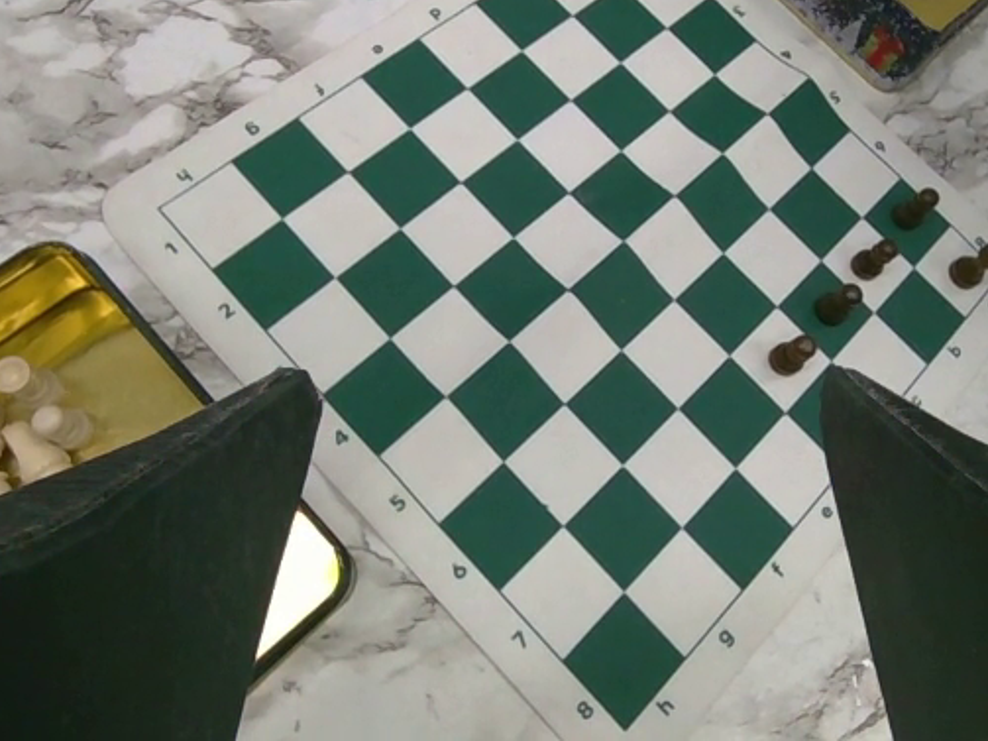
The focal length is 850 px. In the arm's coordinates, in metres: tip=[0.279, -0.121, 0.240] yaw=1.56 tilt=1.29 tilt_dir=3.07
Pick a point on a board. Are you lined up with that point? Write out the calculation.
Board: at (521, 221)
Spot straight below the gripper: (480, 541)
Error right in the image ≈ 0.011 m
Error up in the image ≈ 0.146 m
Image right, in the arm's axes = (cos(yaw), sin(yaw)) = (cos(1.56), sin(1.56)) = (0.011, 1.000)
Image up, in the arm's axes = (-sin(yaw), cos(yaw)) = (-1.000, 0.011)
Move = error right * image right + error up * image up = 0.011 * (0.011, 1.000) + 0.146 * (-1.000, 0.011) = (-0.146, 0.013) m
New position = tip + move = (0.279, -0.121) + (-0.146, 0.013) = (0.133, -0.108) m
Length of the move = sqrt((-0.146)^2 + 0.013^2) = 0.147 m
Lined up (within 0.02 m)? 0.147 >= 0.02, so no
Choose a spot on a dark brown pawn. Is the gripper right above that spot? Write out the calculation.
Dark brown pawn: at (786, 356)
Spot straight below the gripper: (480, 541)
Error right in the image ≈ 0.137 m
Error up in the image ≈ 0.083 m
Image right, in the arm's axes = (cos(yaw), sin(yaw)) = (cos(1.56), sin(1.56)) = (0.011, 1.000)
Image up, in the arm's axes = (-sin(yaw), cos(yaw)) = (-1.000, 0.011)
Move = error right * image right + error up * image up = 0.137 * (0.011, 1.000) + 0.083 * (-1.000, 0.011) = (-0.081, 0.138) m
New position = tip + move = (0.279, -0.121) + (-0.081, 0.138) = (0.198, 0.017) m
Length of the move = sqrt((-0.081)^2 + 0.138^2) = 0.160 m
Lined up (within 0.02 m)? 0.160 >= 0.02, so no
